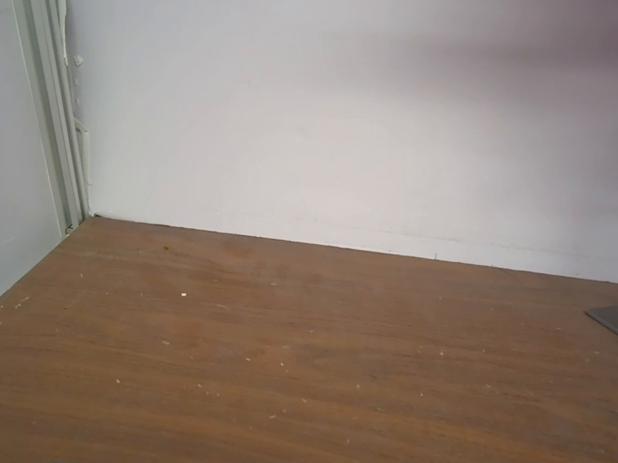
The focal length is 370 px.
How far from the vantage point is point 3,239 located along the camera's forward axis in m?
0.328

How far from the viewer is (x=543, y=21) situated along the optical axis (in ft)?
1.452

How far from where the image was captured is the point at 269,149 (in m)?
0.466

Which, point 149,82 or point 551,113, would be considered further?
point 551,113

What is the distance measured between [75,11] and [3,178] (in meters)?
0.202

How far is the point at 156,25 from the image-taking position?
41.4 centimetres

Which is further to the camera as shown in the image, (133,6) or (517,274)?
(517,274)

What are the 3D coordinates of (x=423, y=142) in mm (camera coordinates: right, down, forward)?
(129, -95, 474)

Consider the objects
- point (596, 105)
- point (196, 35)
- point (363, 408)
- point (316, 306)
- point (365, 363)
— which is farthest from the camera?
point (596, 105)

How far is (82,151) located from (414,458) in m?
0.476

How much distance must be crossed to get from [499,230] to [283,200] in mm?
274

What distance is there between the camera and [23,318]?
0.297m

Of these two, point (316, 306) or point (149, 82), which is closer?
point (316, 306)

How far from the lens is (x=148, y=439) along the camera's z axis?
22.0cm

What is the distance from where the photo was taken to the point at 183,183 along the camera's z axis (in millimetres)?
473

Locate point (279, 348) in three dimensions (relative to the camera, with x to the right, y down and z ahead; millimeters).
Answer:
(-28, 98, 318)

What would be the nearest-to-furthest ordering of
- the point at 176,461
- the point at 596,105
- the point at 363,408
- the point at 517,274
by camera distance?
1. the point at 176,461
2. the point at 363,408
3. the point at 596,105
4. the point at 517,274

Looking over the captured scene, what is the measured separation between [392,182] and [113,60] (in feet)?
1.196

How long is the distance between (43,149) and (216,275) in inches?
9.62

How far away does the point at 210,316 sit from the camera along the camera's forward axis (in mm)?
340

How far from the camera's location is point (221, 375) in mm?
277

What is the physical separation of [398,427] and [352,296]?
0.156 m

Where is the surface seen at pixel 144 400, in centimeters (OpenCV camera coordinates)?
(-12.0, 11.6, 24.5)
